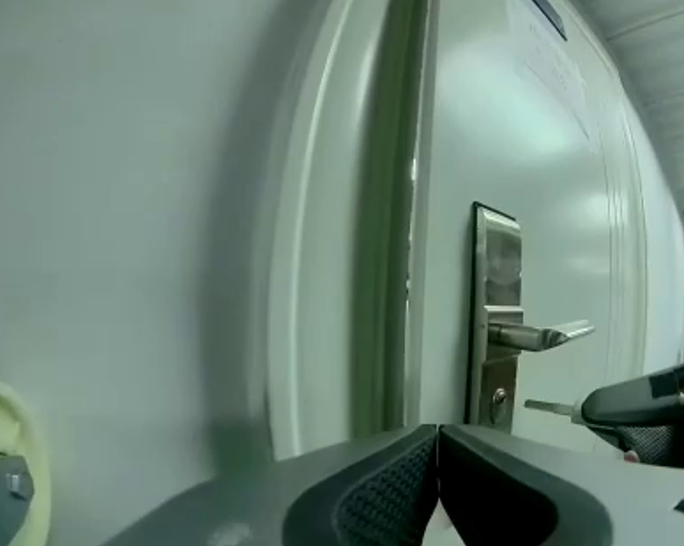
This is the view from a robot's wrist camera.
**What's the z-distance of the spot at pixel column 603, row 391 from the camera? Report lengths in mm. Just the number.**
121

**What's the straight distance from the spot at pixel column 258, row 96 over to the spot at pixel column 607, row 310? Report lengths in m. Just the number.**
0.678

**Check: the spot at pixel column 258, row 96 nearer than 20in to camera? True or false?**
True.

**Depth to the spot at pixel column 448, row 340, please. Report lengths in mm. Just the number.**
209

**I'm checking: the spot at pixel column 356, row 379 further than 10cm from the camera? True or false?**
True.

